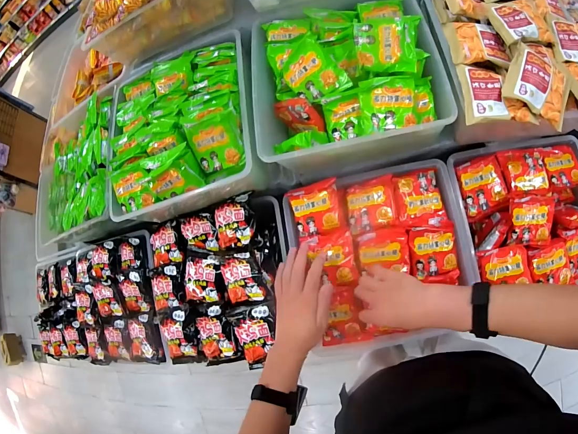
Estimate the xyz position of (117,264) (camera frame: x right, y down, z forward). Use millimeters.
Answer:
(-413, 110, 688)

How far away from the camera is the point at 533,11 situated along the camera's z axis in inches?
13.16

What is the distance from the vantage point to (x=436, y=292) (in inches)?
14.29

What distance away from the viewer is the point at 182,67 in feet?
1.749

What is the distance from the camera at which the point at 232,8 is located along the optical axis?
1.724 ft

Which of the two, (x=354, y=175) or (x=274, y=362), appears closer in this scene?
(x=274, y=362)

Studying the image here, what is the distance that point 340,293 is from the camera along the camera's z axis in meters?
0.531

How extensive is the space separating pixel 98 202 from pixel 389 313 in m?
0.545

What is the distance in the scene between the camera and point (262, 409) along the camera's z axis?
39.2 cm

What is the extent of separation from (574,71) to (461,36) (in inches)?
7.90

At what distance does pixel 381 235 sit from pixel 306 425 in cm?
110.6

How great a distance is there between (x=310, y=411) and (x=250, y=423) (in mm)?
1129

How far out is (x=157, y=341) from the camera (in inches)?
25.15

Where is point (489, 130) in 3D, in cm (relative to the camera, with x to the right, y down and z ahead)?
(35.7, -16.2, 49.2)

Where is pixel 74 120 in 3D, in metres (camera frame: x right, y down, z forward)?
(-0.581, -0.242, 0.688)

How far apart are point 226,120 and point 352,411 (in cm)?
48.2

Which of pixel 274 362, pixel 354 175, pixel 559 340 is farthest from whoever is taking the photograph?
pixel 354 175

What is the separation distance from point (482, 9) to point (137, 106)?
2.136 feet

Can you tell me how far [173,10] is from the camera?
46.0 cm

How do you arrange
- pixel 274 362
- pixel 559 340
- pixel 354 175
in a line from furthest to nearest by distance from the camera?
pixel 354 175, pixel 274 362, pixel 559 340

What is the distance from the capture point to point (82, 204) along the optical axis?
1.858ft
